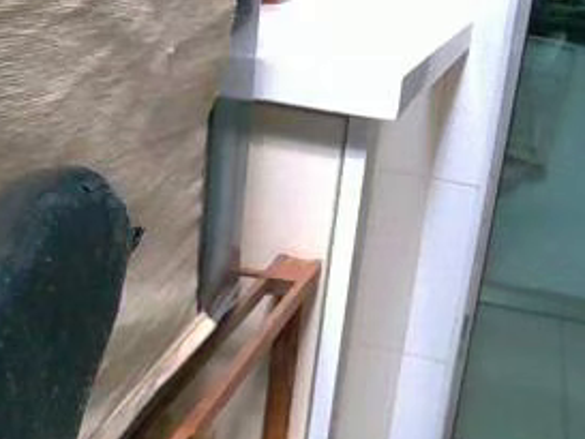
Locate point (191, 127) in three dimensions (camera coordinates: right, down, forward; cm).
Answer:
(-5.0, -4.5, 43.4)

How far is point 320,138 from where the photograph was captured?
67.6cm

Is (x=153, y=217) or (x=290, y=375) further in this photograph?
(x=290, y=375)

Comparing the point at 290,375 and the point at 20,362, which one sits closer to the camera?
the point at 20,362

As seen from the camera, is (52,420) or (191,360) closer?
(52,420)

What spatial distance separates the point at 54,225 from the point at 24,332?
0.013m

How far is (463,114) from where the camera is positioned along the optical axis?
1036mm

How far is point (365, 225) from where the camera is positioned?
0.736 m

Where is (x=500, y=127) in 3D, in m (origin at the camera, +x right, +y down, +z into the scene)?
(0.257, -0.113, 1.071)

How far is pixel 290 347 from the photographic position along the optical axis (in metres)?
0.700

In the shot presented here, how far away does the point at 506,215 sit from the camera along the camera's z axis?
1285 mm

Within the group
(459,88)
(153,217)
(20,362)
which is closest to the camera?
(20,362)

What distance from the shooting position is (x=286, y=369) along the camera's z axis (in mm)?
703

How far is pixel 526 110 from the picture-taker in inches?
49.02

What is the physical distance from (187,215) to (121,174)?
0.283 ft

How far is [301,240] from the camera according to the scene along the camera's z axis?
70.3 centimetres

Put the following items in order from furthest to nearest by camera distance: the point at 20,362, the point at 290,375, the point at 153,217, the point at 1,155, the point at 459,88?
the point at 459,88 → the point at 290,375 → the point at 153,217 → the point at 1,155 → the point at 20,362

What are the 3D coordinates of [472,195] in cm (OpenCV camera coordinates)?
(22.0, -2.8, 106.4)

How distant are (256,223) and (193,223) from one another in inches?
9.28

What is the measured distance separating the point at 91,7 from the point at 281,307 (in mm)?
355

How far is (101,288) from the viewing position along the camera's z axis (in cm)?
9.5

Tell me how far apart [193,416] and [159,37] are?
227 mm

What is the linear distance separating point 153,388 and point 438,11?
2.124 ft
